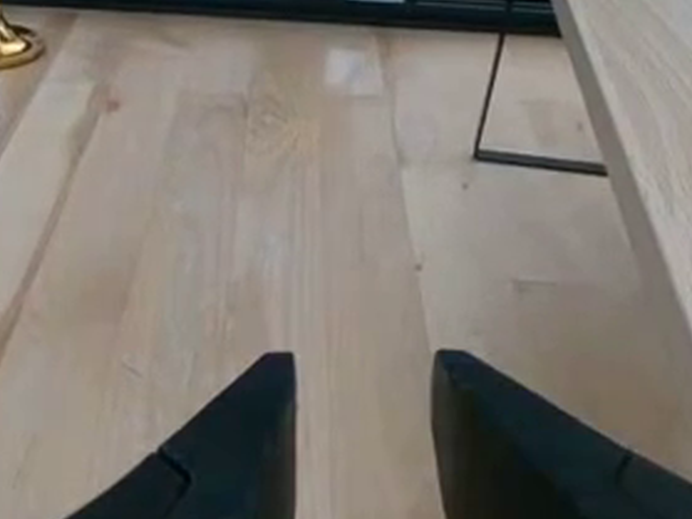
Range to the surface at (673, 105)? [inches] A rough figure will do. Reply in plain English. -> The surface at (673, 105) lies at roughly 10 inches from the camera.
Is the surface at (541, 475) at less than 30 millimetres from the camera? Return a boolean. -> False
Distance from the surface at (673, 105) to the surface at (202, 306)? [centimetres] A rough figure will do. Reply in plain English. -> The estimated distance from the surface at (673, 105) to the surface at (202, 306) is 22 centimetres.
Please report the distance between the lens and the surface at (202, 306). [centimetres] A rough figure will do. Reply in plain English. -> The distance from the camera to the surface at (202, 306) is 38 centimetres.
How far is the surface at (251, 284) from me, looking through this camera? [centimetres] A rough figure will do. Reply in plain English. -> The surface at (251, 284) appears at a camera distance of 39 centimetres.
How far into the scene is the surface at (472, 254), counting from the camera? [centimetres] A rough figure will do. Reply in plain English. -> The camera sees the surface at (472, 254) at a depth of 43 centimetres.
